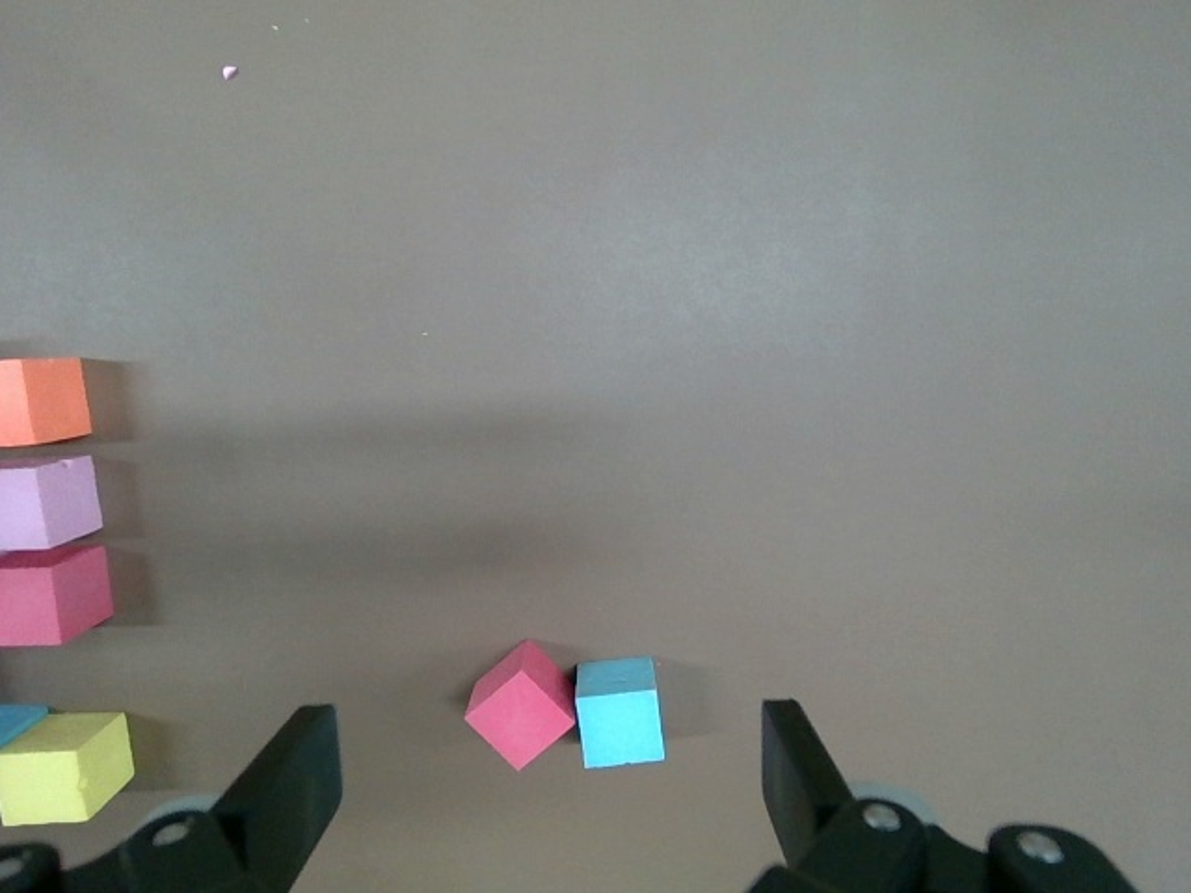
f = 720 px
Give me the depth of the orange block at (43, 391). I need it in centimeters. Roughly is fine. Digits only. 51
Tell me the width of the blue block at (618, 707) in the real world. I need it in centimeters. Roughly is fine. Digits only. 6
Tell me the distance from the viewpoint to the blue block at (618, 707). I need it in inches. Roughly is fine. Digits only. 21
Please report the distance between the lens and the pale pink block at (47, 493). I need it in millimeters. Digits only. 509
